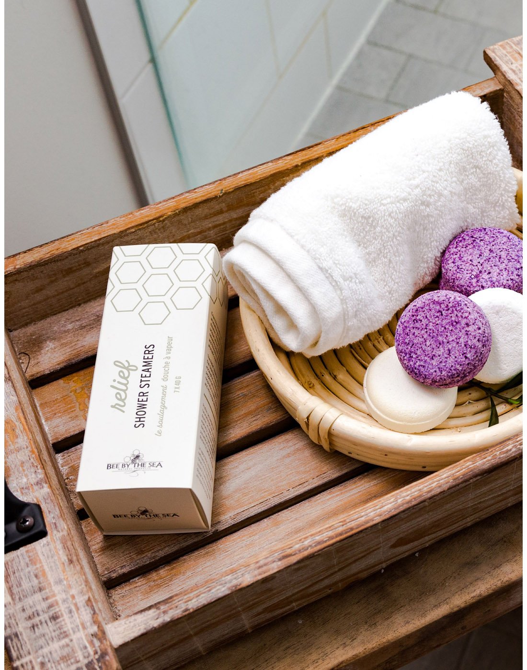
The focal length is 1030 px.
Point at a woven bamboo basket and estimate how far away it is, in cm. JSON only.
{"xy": [347, 409], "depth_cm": 51.2}
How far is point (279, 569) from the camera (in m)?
0.43
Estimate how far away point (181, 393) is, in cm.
48.9
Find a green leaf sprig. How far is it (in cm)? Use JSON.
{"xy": [501, 397], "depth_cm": 50.6}
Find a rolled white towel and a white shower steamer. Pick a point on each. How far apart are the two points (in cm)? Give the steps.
Rolled white towel: pixel (372, 223), depth ≈ 50.0 cm
White shower steamer: pixel (501, 333), depth ≈ 49.9 cm
Offset in the image plane ≈ 8.2 cm
Depth offset = 50.0 − 49.9 = 0.1 cm
Total distance = √(offset in the image plane² + depth offset²) = √(8.2² + 0.1²) = 8.2 cm
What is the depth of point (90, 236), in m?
0.56
